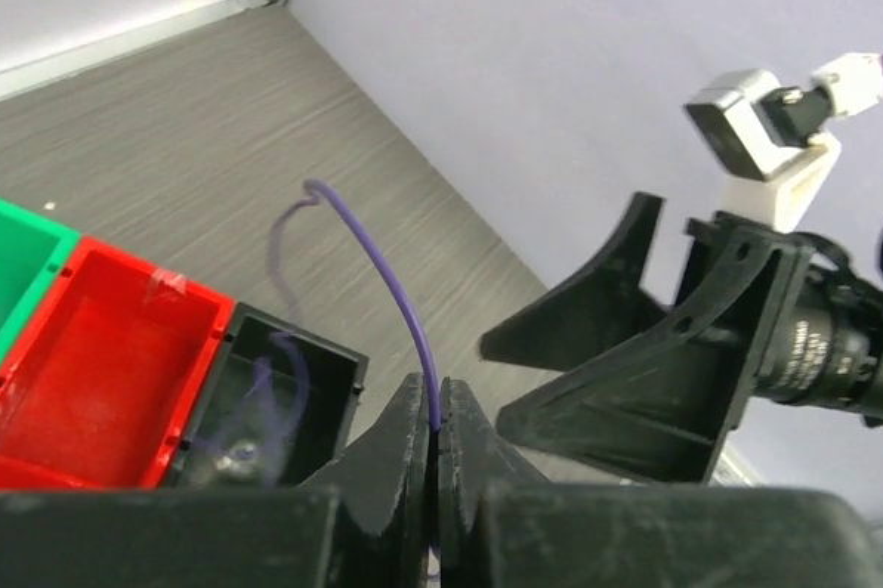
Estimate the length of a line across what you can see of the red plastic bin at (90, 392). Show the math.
Physical span ≈ 12.0 cm
Edges: (9, 353), (182, 429)
Span in the image = √((182 − 9)² + (429 − 353)²) = 189 px
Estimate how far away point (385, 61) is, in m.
0.80
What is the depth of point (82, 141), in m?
0.58
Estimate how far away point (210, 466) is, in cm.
52.2
